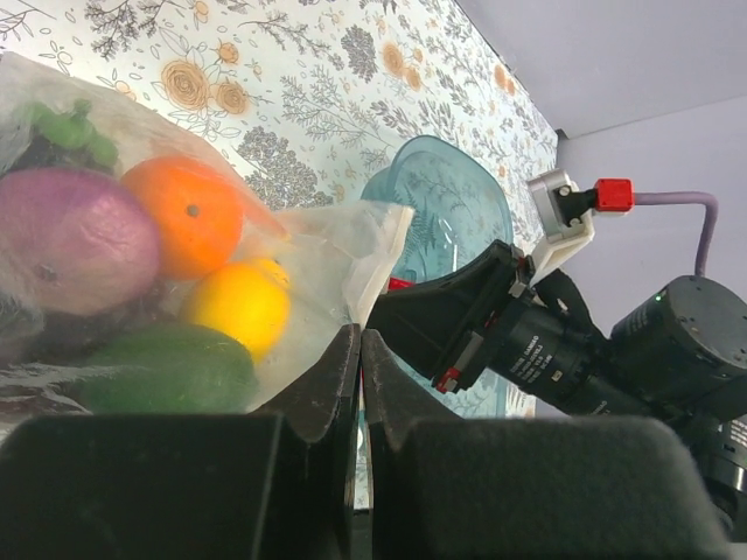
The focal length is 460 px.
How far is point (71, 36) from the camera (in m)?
0.307
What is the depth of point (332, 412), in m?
0.081
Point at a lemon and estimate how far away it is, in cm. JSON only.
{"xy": [242, 300], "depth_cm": 26.3}
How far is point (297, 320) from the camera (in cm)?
26.9
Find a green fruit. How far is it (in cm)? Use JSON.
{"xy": [172, 368], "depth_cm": 22.7}
